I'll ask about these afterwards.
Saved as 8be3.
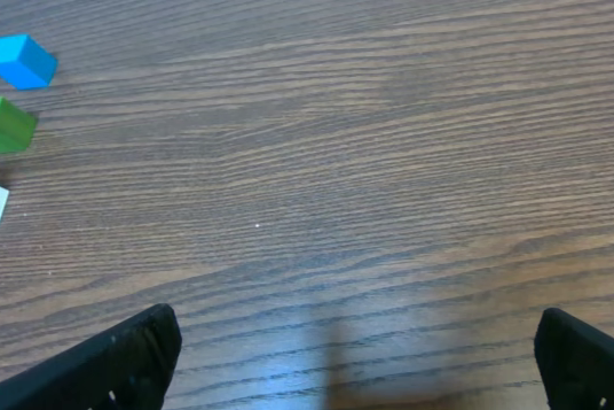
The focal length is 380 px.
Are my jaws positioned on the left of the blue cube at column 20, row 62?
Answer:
no
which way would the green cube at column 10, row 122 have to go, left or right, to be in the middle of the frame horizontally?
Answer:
right
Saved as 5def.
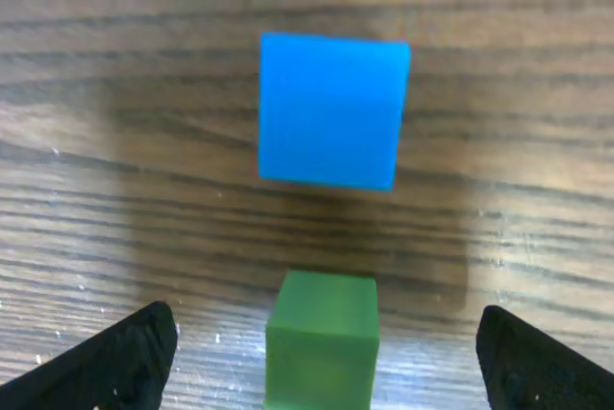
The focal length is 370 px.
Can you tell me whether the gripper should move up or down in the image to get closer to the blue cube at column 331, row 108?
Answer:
up
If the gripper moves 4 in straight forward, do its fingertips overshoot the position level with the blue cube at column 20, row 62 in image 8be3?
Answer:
no
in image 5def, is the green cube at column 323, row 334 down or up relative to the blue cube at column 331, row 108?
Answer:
down
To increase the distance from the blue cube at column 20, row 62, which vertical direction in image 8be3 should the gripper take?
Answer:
down
